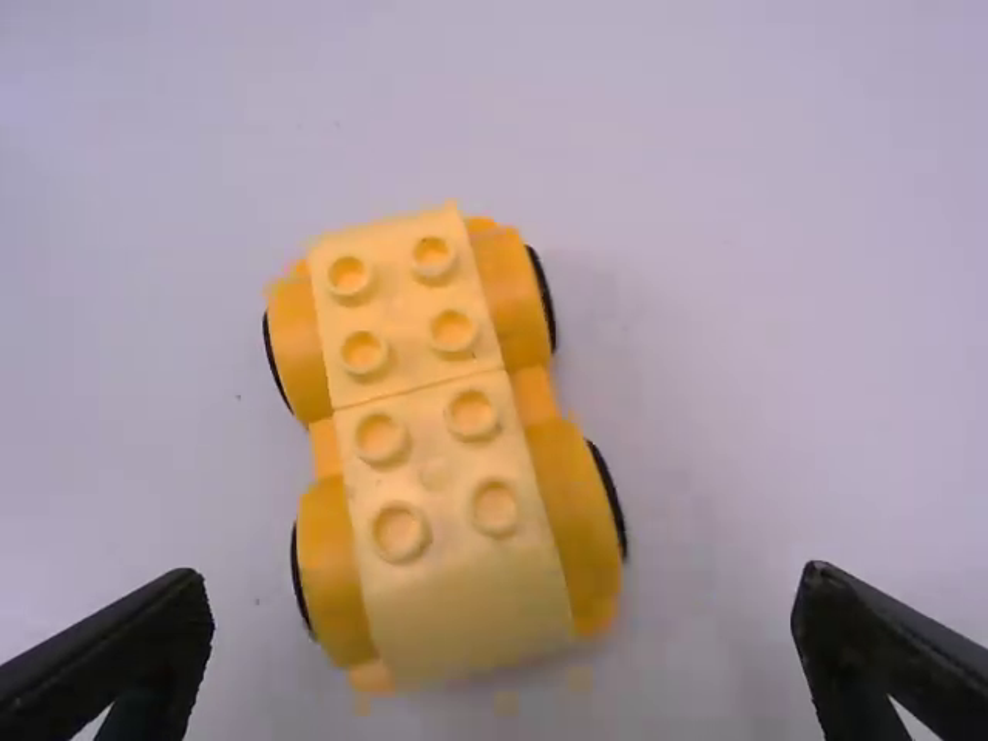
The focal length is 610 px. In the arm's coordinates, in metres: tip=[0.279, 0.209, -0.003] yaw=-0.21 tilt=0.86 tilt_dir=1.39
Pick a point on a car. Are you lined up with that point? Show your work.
Car: pixel (446, 510)
Where the gripper would land, going straight down: (500, 599)
Gap right in the image ≈ -0.008 m
Gap up in the image ≈ 0.014 m
Image right, in the arm's axes = (cos(yaw), sin(yaw)) = (cos(-0.21), sin(-0.21)) = (0.978, -0.208)
Image up, in the arm's axes = (-sin(yaw), cos(yaw)) = (0.208, 0.978)
Move = gap right × image right + gap up × image up = -0.008 × (0.978, -0.208) + 0.014 × (0.208, 0.978) = (-0.005, 0.015) m
New position = tip + move = (0.279, 0.209) + (-0.005, 0.015) = (0.274, 0.224) m
Distance to move = √((-0.005)² + 0.015²) = 0.016 m
Lined up (within 0.02 m)? 0.016 < 0.02, so yes
